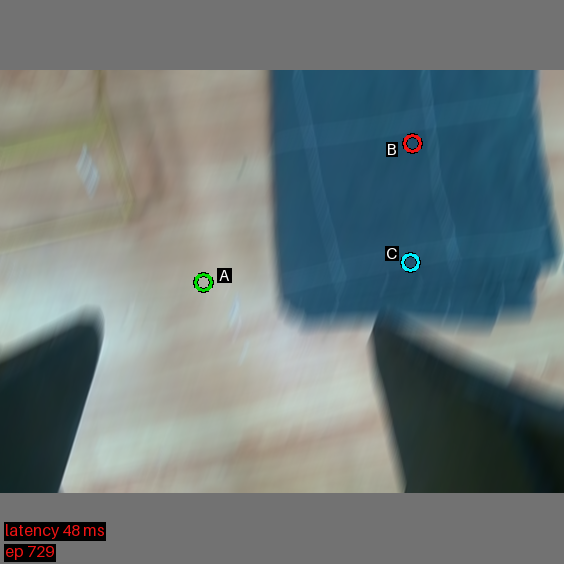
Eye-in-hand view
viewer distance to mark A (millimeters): 336
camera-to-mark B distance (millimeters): 321
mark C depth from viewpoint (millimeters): 330
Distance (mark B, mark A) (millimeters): 176
